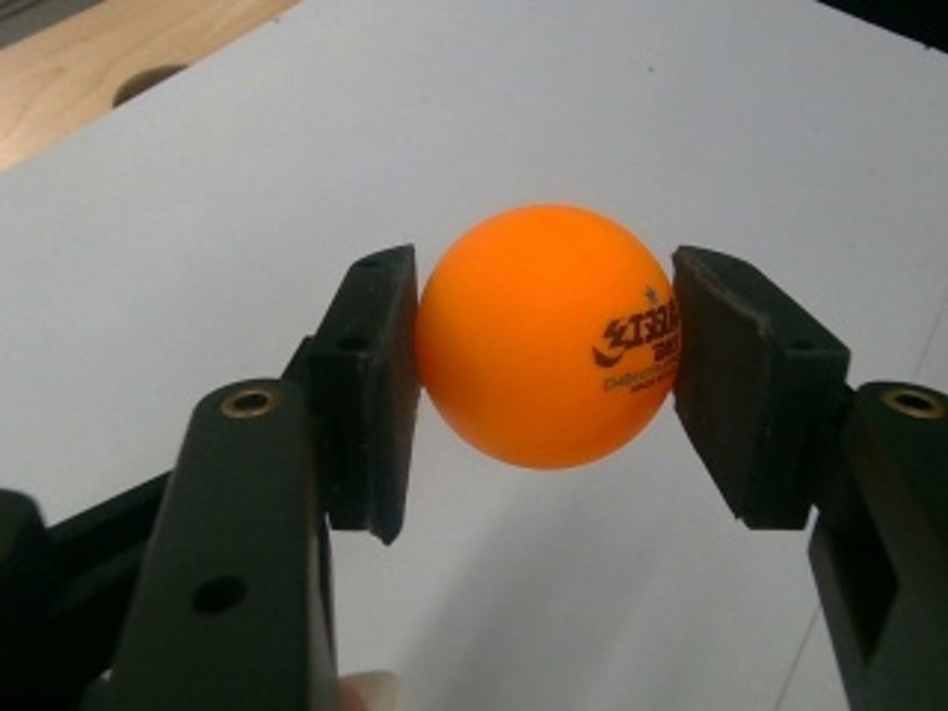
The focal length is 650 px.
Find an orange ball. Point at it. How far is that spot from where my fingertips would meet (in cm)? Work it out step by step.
Where the fingertips would meet: at (531, 327), depth ≈ 10.8 cm
Orange ball: at (549, 339), depth ≈ 8.8 cm
Ahead = object depth − fingertip depth = 8.8 − 10.8 = -2.0 cm
Right of the fingertips ≈ 0.2 cm
Down from the fingertips ≈ 0.2 cm
Straight-line distance = √(ahead² + right² + down²) = √((-2.0)² + 0.2² + 0.2²) = 2.0 cm
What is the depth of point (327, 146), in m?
0.248
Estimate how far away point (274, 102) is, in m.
0.260
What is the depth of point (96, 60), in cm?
30.2
